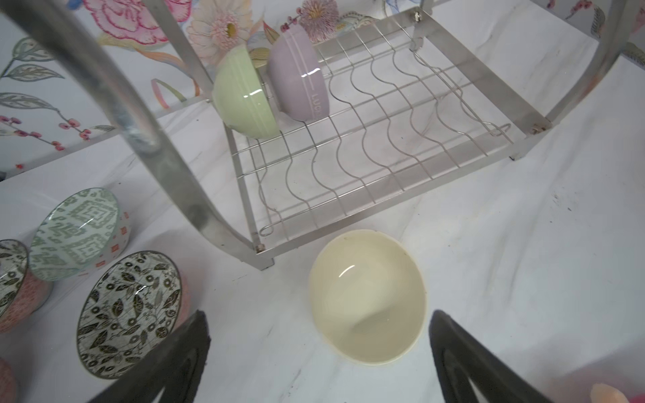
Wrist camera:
Is the distance from the camera to the surface at (482, 214) greater than the distance to the surface at (345, 378)? Reply YES or NO.
Answer:
YES
Tell me the distance from the camera to the surface at (404, 135). Use cm. A rough figure will do.
Answer:
About 36 centimeters.
Which one is less deep in the scene, the surface at (175, 181) or the surface at (250, 117)?
Answer:
Going with the surface at (175, 181).
Which is closest to the camera between the surface at (570, 199) and the surface at (366, 368)?
Answer:
Pretty sure it's the surface at (366, 368).
Roughly how far is the surface at (345, 378) from the surface at (482, 214) in the actual scene? Use cm. A rough figure will do.
Answer:
Approximately 25 centimeters.
